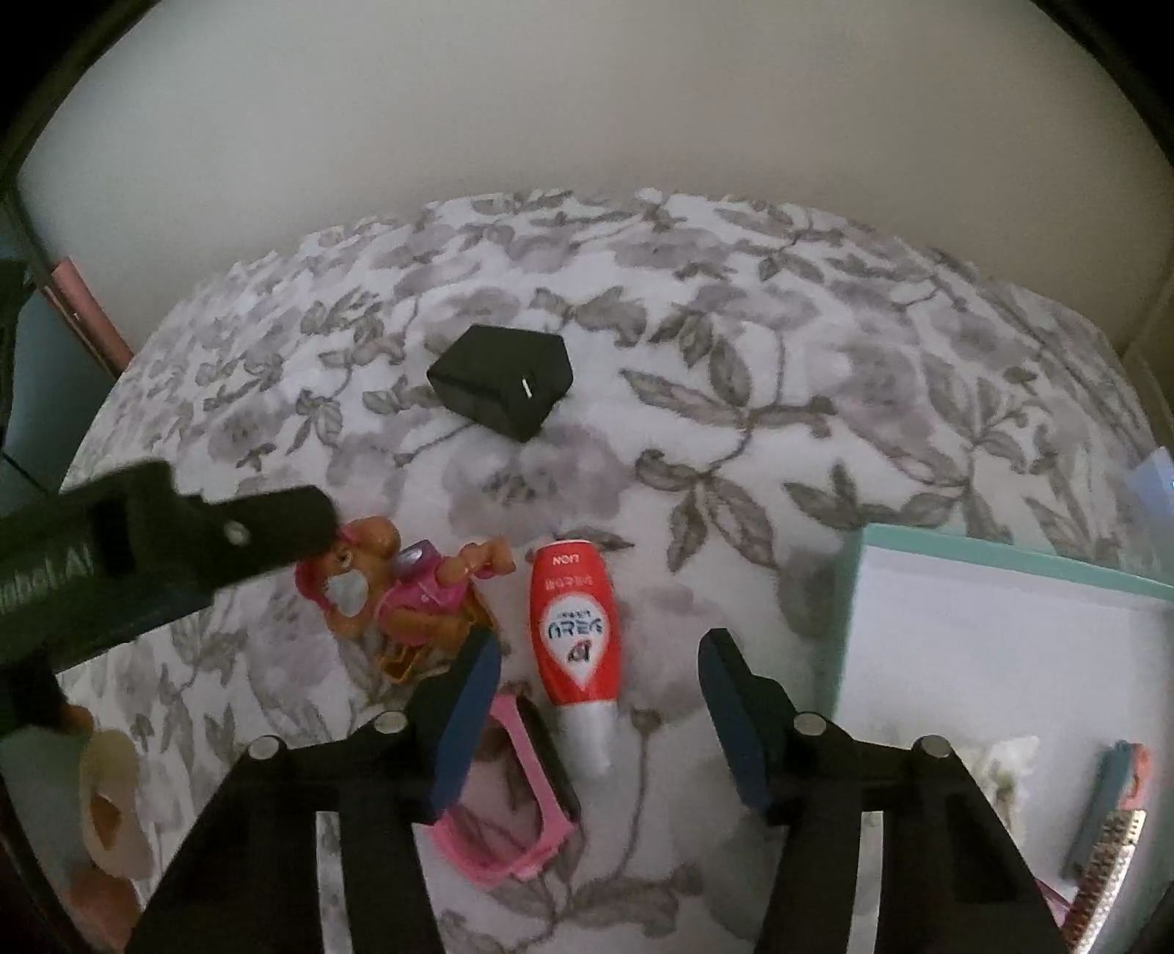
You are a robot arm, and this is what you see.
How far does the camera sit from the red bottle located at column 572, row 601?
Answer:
~5.5 inches
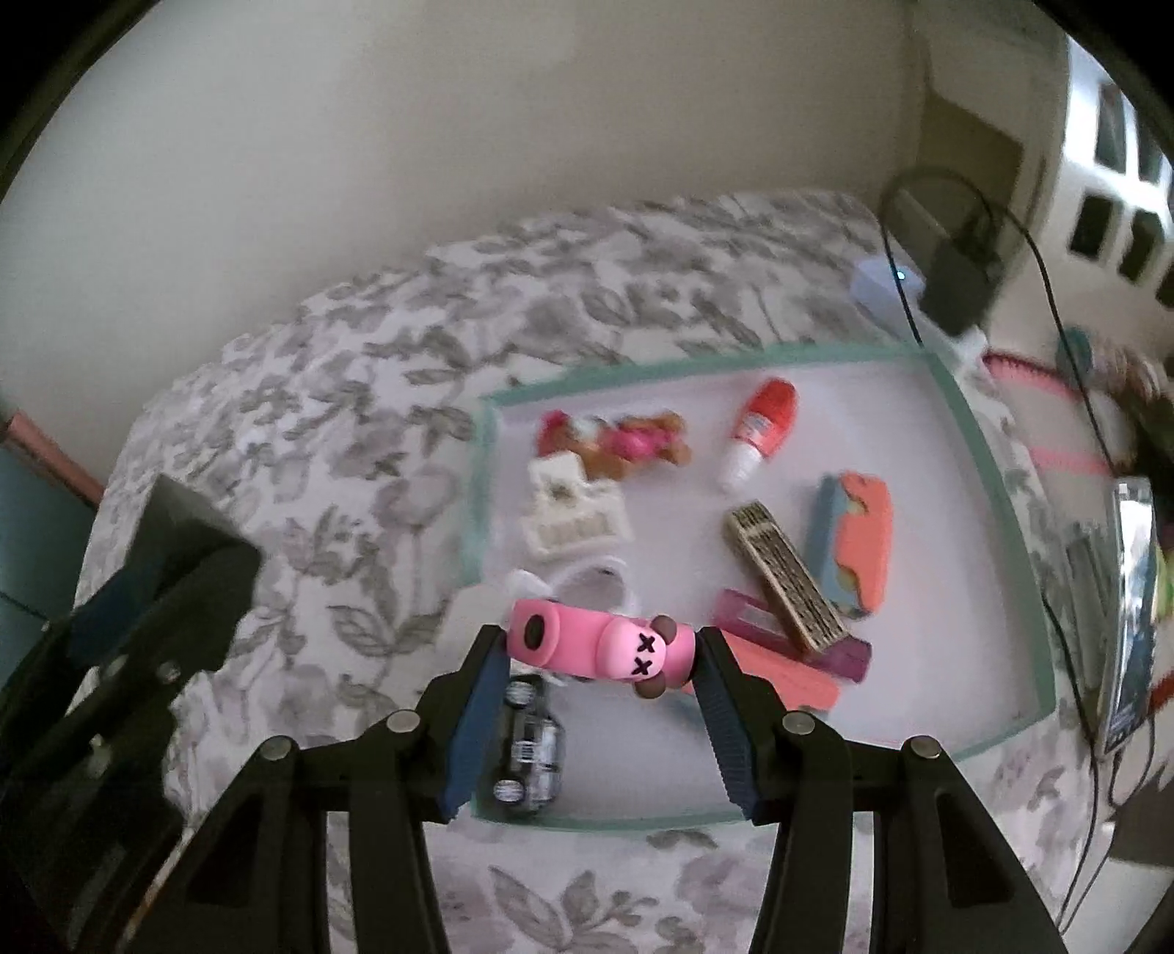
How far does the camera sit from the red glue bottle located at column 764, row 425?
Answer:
~8.9 inches
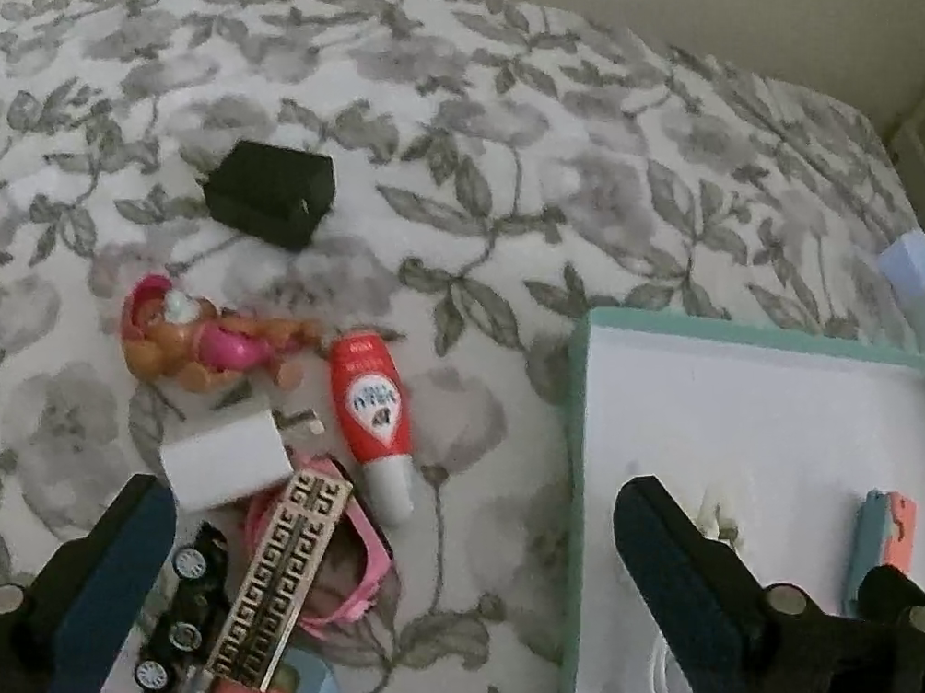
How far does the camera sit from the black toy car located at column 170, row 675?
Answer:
~6.0 inches
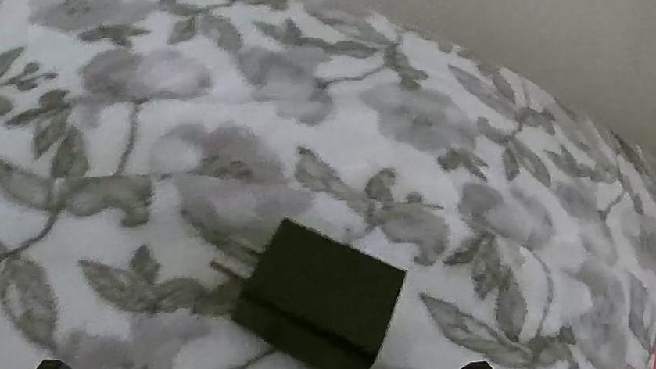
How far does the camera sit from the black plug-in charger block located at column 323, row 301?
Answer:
~6.4 inches
